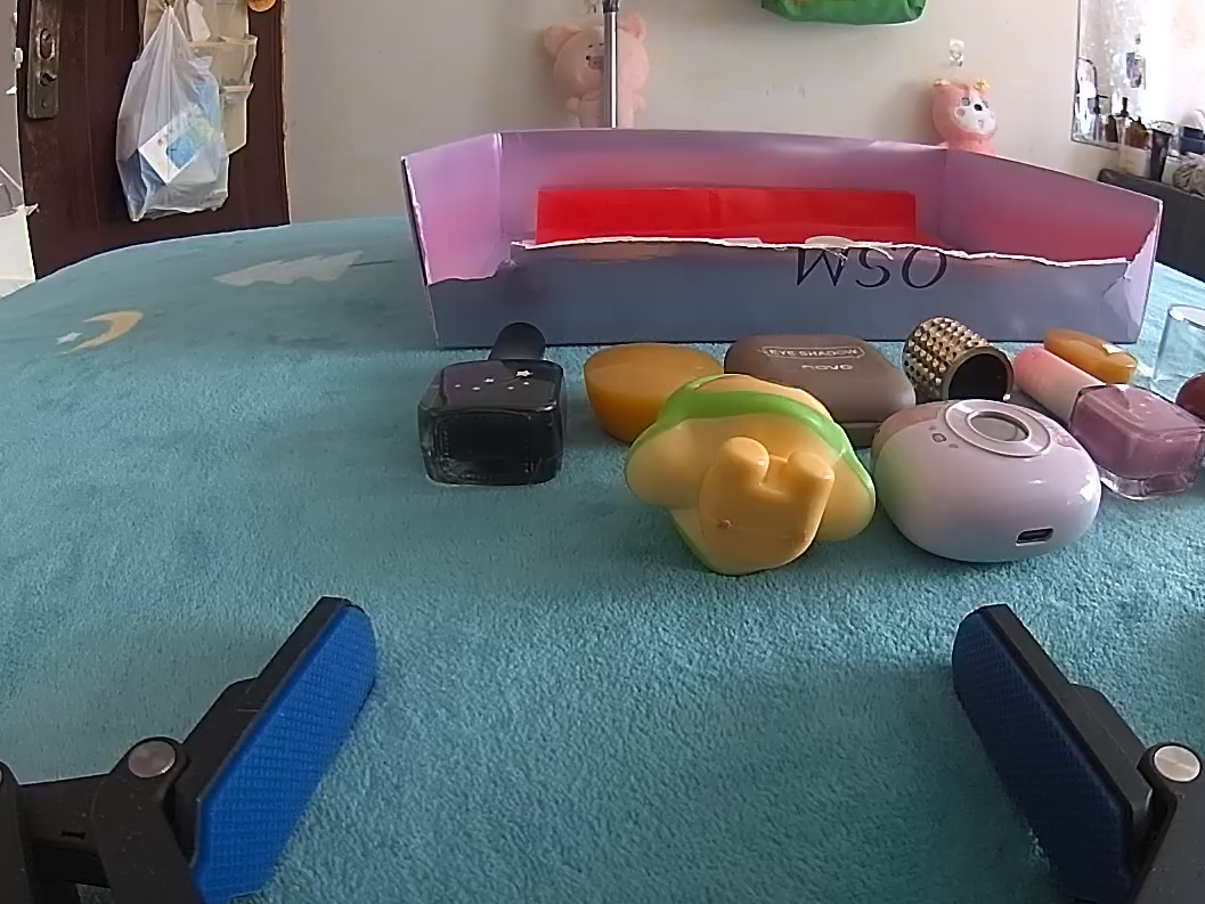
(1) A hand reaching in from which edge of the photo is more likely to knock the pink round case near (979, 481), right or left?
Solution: Right
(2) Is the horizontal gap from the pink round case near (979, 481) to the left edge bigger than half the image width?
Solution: Yes
